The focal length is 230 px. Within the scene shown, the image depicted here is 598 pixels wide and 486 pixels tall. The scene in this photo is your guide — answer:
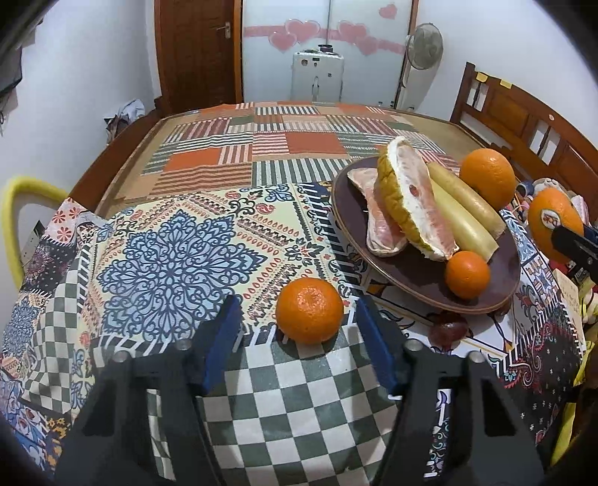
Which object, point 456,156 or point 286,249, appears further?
point 456,156

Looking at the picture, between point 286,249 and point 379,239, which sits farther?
point 286,249

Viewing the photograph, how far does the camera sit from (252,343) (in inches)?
4.89

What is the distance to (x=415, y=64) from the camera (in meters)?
1.16

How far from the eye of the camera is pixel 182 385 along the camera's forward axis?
2.11 inches

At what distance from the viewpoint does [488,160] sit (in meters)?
0.15

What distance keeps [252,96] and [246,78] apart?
17.7 centimetres

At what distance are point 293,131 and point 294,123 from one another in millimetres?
91

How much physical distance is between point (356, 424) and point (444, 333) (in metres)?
0.08

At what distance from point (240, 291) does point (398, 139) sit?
175 mm

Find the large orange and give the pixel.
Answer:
(548, 202)

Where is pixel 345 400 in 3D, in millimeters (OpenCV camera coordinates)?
(25, 87, 102)

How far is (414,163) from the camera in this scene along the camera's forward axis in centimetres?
16.4

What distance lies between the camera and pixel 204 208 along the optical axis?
8.04 inches

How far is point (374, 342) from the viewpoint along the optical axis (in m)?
0.09

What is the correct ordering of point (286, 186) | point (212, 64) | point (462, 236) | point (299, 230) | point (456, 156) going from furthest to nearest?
point (212, 64) > point (456, 156) > point (286, 186) > point (299, 230) > point (462, 236)

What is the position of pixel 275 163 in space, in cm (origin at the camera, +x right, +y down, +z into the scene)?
(-6.7, -21.1, 60.3)

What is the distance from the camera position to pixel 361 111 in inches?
39.94
